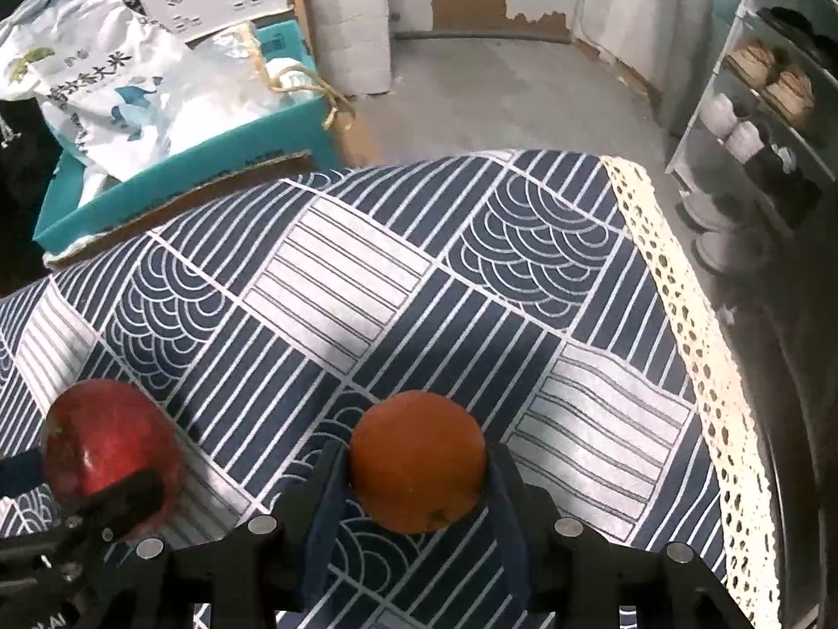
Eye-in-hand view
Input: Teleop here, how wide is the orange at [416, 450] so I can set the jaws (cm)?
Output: 4.0 centimetres
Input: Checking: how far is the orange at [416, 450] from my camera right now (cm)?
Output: 10.5 centimetres
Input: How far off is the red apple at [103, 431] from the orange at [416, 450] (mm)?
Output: 125 millimetres
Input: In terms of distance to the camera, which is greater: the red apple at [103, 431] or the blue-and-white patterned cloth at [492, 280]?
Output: the blue-and-white patterned cloth
